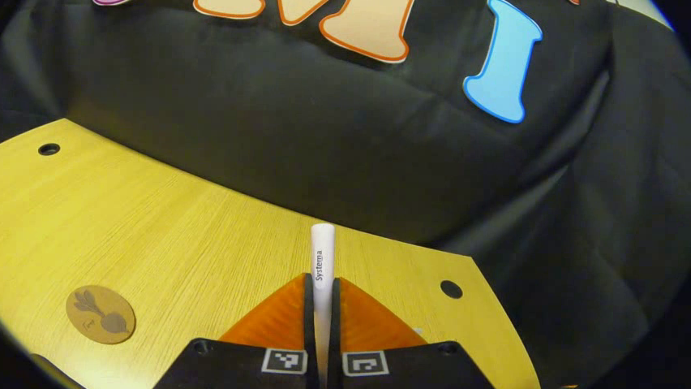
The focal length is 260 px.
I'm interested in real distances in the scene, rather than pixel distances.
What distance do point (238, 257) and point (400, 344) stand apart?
1.003 feet

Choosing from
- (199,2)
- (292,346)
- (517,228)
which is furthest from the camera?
(517,228)

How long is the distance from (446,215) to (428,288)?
6.99 inches

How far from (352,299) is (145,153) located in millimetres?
501

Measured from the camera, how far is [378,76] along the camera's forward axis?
35.3 cm

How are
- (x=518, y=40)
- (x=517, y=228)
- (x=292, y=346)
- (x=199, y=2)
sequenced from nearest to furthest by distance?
(x=292, y=346) < (x=199, y=2) < (x=518, y=40) < (x=517, y=228)

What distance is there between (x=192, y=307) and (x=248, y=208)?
0.24 meters

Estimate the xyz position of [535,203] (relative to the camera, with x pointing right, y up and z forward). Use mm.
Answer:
(483, -38, 530)

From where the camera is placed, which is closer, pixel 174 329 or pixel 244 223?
pixel 174 329

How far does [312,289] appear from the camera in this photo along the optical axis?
0.418ft

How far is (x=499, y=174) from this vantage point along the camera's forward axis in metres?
0.47

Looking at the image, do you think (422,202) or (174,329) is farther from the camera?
(422,202)

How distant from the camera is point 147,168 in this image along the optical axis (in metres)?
0.38

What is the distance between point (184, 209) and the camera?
0.36 m

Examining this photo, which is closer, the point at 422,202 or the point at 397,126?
the point at 397,126

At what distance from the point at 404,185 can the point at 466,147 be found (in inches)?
5.61

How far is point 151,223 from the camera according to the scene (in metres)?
0.30

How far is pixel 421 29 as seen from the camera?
1.024 feet

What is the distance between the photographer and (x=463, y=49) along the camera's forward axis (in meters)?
0.33

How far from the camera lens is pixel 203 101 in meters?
0.35

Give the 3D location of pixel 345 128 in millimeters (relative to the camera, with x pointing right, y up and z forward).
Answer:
(1, 117, 396)

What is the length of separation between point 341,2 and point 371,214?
1.392 feet

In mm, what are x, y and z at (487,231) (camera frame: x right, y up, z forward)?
(345, -106, 558)
